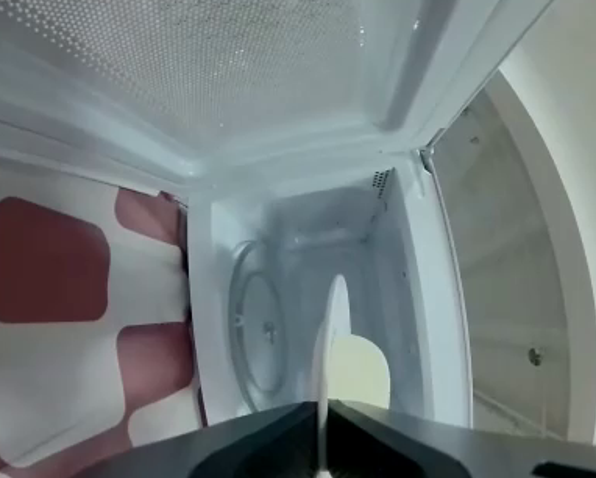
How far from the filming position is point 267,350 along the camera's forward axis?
11.38 inches

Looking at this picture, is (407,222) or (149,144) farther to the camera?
(407,222)

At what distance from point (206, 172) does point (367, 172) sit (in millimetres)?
139

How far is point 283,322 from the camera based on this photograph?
370 millimetres

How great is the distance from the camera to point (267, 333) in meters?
0.30

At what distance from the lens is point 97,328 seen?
0.409ft

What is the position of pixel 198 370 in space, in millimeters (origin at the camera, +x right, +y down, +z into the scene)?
(-93, 117, 185)

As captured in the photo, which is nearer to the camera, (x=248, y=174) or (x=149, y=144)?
(x=149, y=144)

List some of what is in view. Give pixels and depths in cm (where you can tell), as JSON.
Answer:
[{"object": "food", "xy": [362, 372]}, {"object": "turntable", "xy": [255, 333], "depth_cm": 26.6}, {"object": "plate", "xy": [328, 333]}]

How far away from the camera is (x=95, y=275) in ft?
0.45

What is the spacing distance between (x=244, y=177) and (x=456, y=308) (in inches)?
8.15

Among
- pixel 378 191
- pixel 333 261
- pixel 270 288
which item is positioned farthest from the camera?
pixel 333 261

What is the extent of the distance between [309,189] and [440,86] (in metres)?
0.15

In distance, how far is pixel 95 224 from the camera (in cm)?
14.5

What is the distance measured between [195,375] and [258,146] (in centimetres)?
21.5

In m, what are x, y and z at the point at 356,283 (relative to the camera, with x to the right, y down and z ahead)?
(0.109, 0.081, 0.423)

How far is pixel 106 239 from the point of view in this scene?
0.15m

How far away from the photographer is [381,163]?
0.666 ft
